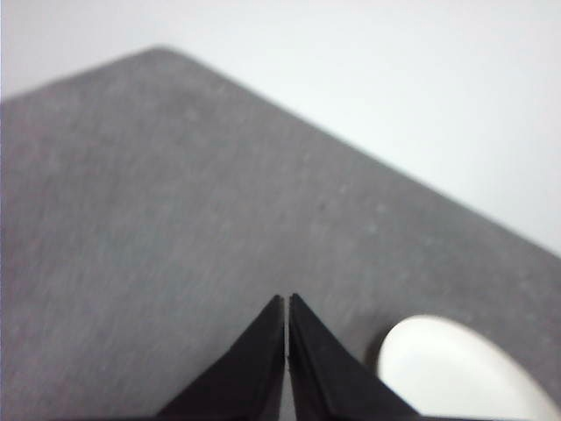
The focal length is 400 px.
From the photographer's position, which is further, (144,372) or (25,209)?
(25,209)

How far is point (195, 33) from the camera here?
0.67m

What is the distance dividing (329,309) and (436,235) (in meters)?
0.31

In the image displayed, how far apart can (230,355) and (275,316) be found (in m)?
0.02

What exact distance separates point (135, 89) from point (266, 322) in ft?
1.65

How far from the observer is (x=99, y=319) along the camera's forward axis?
0.835ft

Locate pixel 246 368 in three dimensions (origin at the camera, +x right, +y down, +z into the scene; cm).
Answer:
(-0.8, 3.2, 8.1)

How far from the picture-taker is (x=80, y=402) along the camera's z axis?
21.4 centimetres

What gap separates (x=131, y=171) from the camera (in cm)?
38.5

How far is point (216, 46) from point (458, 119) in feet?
1.41

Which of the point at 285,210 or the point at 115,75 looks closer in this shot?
the point at 285,210

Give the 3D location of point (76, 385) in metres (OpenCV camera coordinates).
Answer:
(-0.115, 0.096, 0.219)

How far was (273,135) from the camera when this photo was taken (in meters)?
0.62

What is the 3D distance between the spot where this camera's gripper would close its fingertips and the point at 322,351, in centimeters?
3.7

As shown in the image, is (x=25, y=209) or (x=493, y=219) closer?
(x=25, y=209)

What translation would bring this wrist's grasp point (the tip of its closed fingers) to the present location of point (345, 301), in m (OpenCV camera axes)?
(0.055, 0.057, 0.258)

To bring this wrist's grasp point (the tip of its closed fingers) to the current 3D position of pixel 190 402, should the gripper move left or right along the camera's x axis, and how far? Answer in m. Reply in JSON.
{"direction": "left", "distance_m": 0.018}

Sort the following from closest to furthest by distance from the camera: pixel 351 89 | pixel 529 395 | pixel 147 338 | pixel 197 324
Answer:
pixel 147 338
pixel 197 324
pixel 529 395
pixel 351 89

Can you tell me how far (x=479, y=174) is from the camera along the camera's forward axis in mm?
732

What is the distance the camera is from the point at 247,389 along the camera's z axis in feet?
0.24

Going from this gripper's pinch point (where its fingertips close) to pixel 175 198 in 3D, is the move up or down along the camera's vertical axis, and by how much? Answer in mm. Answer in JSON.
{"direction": "up", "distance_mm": 42}

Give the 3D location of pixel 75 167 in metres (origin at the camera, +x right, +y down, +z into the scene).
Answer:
(-0.186, -0.038, 0.353)

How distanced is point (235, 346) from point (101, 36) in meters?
0.75

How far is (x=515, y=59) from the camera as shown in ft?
2.06

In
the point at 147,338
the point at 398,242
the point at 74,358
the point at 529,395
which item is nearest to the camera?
the point at 74,358

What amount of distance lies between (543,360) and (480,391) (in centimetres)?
16.9

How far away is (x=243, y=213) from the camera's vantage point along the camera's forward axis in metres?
0.41
